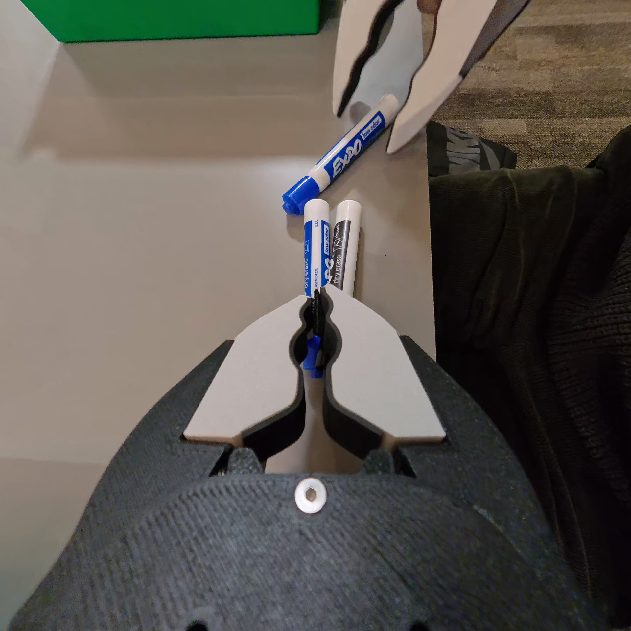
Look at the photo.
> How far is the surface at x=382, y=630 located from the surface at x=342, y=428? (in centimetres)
Around 3.7cm.
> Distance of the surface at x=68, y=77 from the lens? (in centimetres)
Around 25.7cm.
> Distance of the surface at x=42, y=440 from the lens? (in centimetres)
Around 17.4cm.
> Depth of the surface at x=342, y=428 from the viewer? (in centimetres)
Around 7.0cm.
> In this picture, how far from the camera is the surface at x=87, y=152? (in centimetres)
Around 23.3cm.
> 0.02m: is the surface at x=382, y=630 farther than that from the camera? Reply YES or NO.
YES.
